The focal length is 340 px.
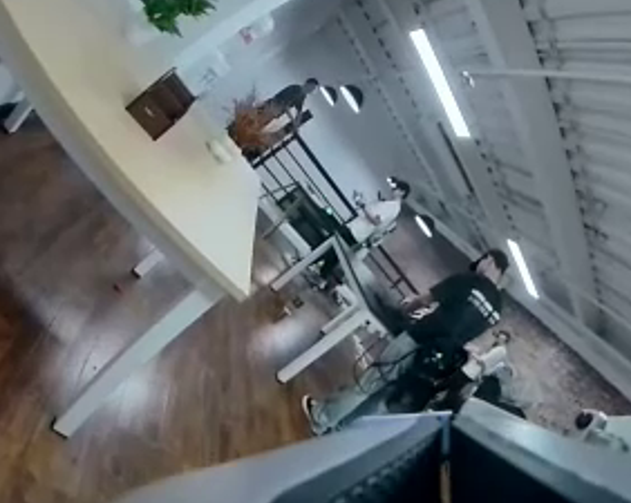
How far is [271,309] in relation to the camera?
2.557 meters

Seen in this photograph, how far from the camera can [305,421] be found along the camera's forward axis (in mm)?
1837

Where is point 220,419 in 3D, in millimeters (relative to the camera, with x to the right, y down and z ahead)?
(-429, 685, 1408)

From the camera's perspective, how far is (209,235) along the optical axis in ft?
2.481

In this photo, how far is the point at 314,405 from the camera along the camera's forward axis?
6.494 feet

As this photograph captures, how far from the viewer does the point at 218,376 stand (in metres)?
1.605

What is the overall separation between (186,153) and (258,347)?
1.395 m

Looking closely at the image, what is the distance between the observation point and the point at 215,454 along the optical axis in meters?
1.243

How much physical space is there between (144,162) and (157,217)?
13.4 cm

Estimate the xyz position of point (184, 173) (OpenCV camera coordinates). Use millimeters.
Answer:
(-320, -184, 848)

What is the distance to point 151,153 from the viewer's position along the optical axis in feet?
2.417

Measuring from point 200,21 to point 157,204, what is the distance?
1.373 metres

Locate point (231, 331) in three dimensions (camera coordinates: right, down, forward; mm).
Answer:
(-477, 441, 1964)

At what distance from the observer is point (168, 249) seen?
67.9 centimetres

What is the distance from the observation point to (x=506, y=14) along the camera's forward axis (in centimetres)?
184.5
